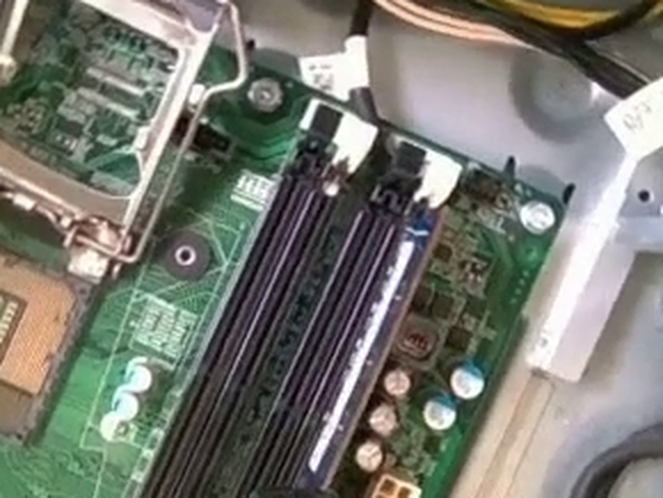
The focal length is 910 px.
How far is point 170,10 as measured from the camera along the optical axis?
0.189 metres

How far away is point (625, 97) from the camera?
225mm

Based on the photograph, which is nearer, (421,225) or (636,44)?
(421,225)

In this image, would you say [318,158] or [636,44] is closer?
[318,158]

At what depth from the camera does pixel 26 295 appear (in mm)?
212

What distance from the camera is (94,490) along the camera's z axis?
0.712ft

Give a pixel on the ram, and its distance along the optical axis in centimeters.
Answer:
(380, 332), 20.7 centimeters

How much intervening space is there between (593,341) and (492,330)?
0.027 metres

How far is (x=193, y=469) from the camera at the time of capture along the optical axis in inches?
8.40

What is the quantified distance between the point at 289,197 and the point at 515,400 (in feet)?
0.262

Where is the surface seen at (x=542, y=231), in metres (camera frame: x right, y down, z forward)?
(0.051, -0.004, 0.226)

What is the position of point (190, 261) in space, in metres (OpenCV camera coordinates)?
(-0.034, 0.003, 0.218)

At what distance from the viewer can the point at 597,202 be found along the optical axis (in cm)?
23.8

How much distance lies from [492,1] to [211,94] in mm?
76

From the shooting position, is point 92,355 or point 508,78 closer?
point 92,355

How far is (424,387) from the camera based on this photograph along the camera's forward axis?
8.80 inches

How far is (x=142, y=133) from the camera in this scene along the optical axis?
7.88 inches

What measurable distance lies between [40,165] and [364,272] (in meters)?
0.081
